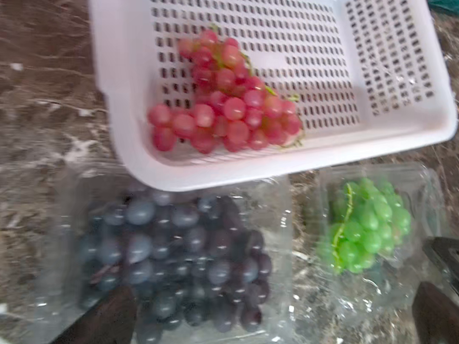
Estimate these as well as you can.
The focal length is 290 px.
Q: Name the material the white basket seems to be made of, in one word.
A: Plastic
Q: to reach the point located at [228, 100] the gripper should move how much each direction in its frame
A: left by 3.7 centimetres / up by 0.3 centimetres / forward by 16.8 centimetres
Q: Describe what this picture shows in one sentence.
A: Three bunches of grapes, one pinkish red in a white basket and one dark and one green in clear containers, sit on a dark marbled surface.
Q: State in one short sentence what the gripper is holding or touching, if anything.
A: The gripper doesn't appear to be holding anything.
